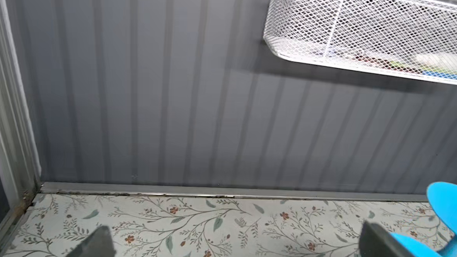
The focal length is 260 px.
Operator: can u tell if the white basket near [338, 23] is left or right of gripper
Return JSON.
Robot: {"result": "right"}
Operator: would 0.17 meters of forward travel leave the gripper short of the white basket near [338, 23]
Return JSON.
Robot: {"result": true}
